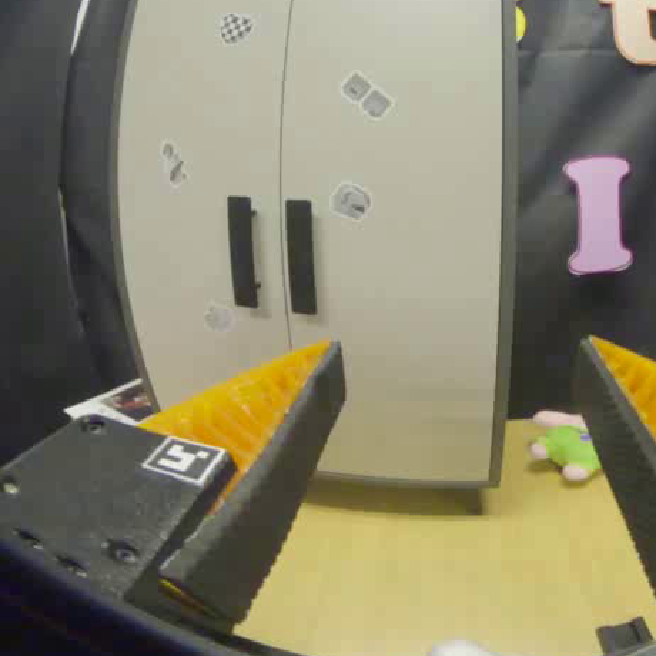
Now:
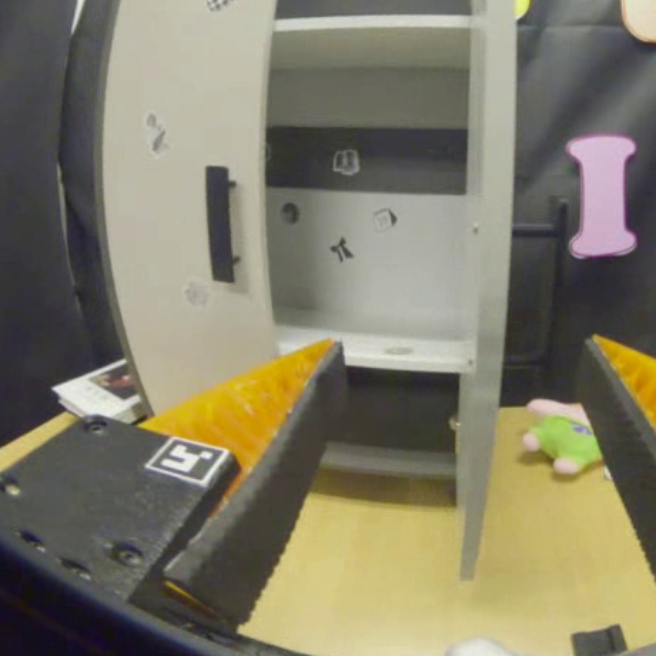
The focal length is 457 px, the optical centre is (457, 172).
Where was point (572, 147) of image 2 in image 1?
[569, 168]
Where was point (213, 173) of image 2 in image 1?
[235, 203]
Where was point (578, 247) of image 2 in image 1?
[576, 264]
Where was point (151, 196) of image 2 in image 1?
[169, 223]
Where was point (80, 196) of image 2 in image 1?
[82, 218]
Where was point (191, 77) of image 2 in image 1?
[208, 108]
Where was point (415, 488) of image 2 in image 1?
[430, 499]
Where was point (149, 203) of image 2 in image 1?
[166, 230]
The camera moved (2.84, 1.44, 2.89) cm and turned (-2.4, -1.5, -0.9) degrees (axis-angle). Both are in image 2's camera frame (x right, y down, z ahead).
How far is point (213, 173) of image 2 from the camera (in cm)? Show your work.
Match in image 1: (235, 203)
Lens distortion: too large to triangulate
Depth by eye ≈ 44.6 cm
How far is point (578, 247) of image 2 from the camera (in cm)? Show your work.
Match in image 1: (576, 264)
Lens distortion: too large to triangulate
Depth by eye ≈ 103.1 cm
